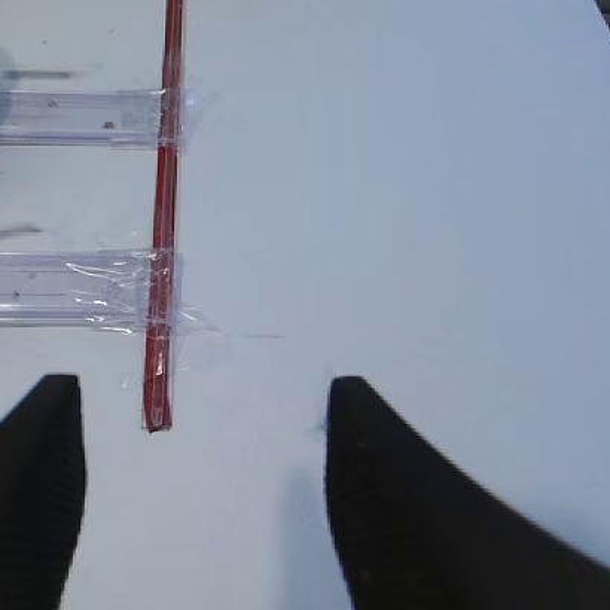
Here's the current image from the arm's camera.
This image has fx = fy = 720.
[request] Is the red strip at (158,412) less than 0.037 metres from where the fingers end? True or false?
[reply] True
